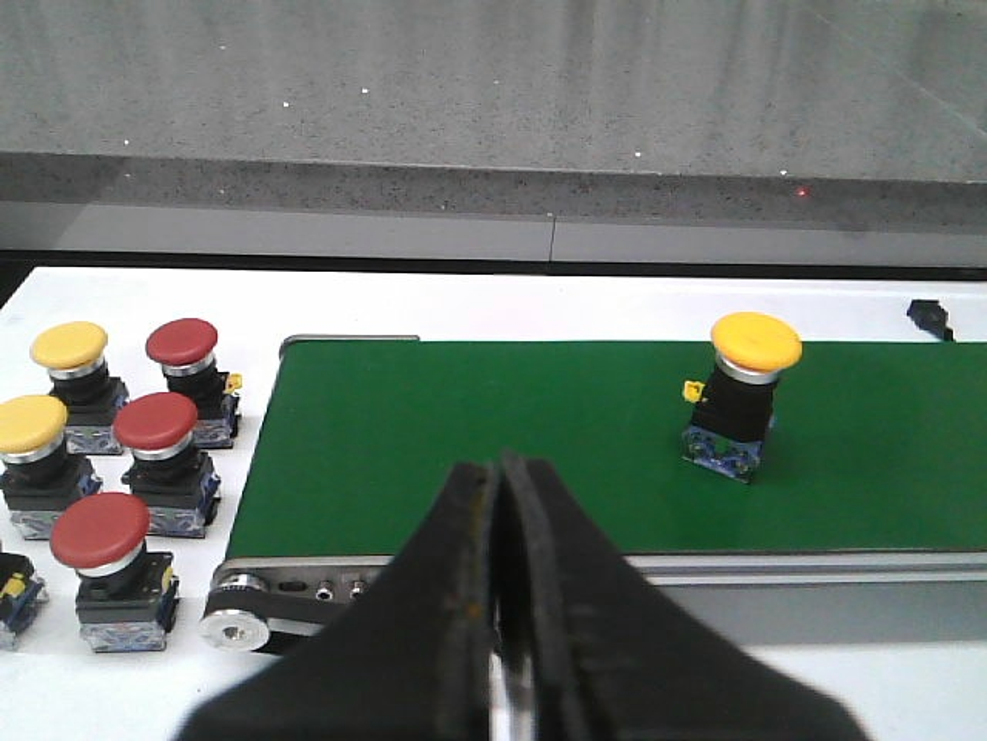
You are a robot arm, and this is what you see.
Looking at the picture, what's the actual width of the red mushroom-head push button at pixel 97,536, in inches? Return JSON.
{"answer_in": 1.5}

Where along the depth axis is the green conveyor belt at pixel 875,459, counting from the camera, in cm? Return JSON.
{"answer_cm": 37.5}

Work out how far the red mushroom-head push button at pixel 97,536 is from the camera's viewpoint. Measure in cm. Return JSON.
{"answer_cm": 31.6}

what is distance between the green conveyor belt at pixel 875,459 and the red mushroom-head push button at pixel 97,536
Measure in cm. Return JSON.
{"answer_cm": 35.7}

